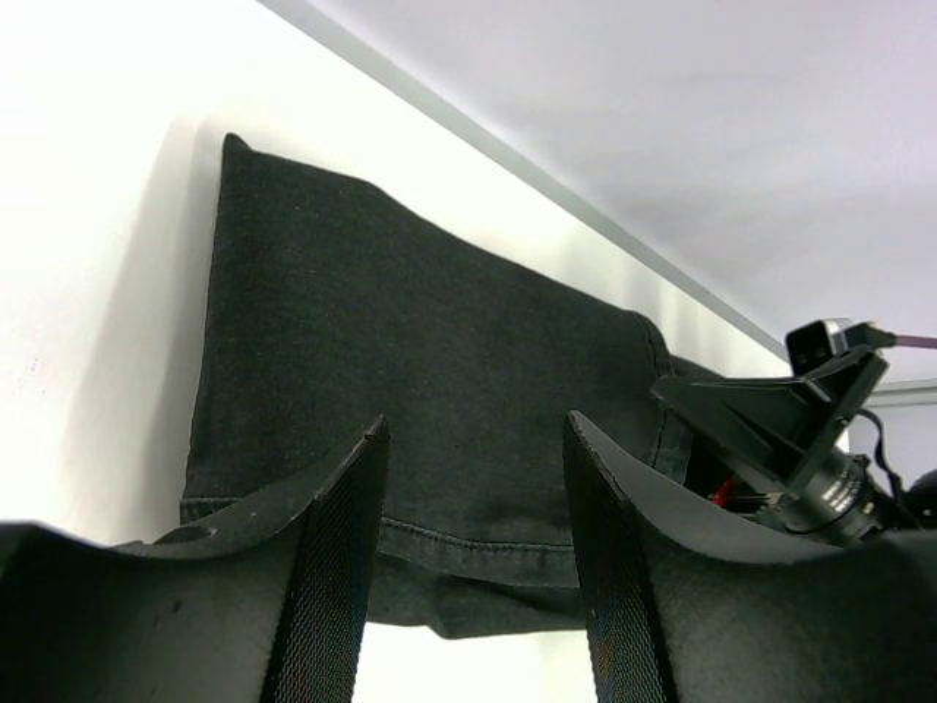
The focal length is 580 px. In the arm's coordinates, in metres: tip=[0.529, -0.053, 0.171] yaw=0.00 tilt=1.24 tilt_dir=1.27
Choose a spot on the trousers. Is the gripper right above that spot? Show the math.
Trousers: at (412, 352)
Spot straight below the gripper: (254, 459)
Gap right in the image ≈ 0.061 m
Gap up in the image ≈ 0.054 m
Image right, in the arm's axes = (cos(yaw), sin(yaw)) = (cos(0.00), sin(0.00)) = (1.000, 0.000)
Image up, in the arm's axes = (-sin(yaw), cos(yaw)) = (0.000, 1.000)
Move = gap right × image right + gap up × image up = 0.061 × (1.000, 0.000) + 0.054 × (0.000, 1.000) = (0.061, 0.054) m
Goal = tip + move = (0.529, -0.053) + (0.061, 0.054) = (0.590, 0.001) m
Length of the move = √(0.061² + 0.054²) = 0.081 m
Lined up (within 0.02 m)? 0.081 ≥ 0.02, so no
